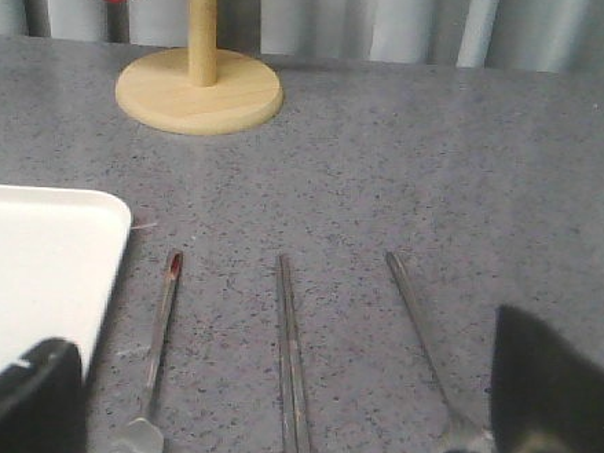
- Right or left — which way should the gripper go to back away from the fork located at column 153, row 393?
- Right
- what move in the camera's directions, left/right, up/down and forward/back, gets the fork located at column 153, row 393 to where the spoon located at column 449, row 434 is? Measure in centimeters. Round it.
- Right 15 cm, down 2 cm, back 1 cm
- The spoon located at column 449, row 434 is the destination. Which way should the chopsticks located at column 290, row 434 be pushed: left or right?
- Right
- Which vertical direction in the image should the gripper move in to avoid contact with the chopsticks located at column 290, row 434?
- Up
